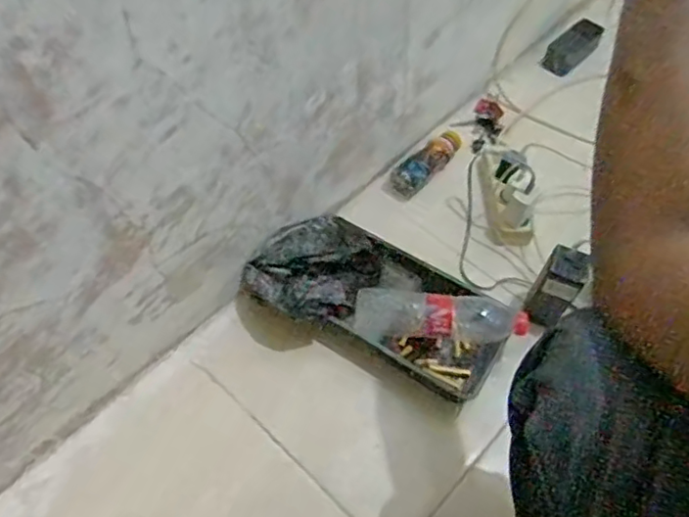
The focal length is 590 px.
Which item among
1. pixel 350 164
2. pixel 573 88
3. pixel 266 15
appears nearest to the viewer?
pixel 266 15

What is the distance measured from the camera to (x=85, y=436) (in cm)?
78.4

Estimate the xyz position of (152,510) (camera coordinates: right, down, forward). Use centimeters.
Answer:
(-24.5, 32.1, 74.7)

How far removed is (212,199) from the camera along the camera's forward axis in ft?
2.313

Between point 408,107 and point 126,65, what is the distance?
53.6 cm

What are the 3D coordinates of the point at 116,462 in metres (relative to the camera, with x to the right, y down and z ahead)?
(-0.300, 0.269, 0.773)

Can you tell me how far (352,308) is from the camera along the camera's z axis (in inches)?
31.54

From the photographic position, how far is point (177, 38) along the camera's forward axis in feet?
1.706

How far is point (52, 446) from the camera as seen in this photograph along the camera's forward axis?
2.505 ft

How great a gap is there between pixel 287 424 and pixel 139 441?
0.656ft

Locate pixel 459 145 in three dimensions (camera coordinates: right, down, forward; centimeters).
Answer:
(20.9, -20.5, 106.4)

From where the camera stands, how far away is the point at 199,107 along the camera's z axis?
60.0 centimetres

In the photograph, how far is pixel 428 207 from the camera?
3.270 ft

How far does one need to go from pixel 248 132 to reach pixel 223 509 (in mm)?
473

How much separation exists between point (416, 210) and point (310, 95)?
1.085ft

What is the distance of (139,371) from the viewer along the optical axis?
814 millimetres

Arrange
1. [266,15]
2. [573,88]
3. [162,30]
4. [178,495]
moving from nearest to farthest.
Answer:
1. [162,30]
2. [266,15]
3. [178,495]
4. [573,88]

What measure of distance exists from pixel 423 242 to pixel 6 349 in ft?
1.986

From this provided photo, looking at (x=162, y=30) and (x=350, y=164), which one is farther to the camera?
(x=350, y=164)

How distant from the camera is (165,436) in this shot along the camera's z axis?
796 mm

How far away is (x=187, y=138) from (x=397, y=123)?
1.472 feet

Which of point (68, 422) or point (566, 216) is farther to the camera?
point (566, 216)

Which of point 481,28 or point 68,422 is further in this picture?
point 481,28
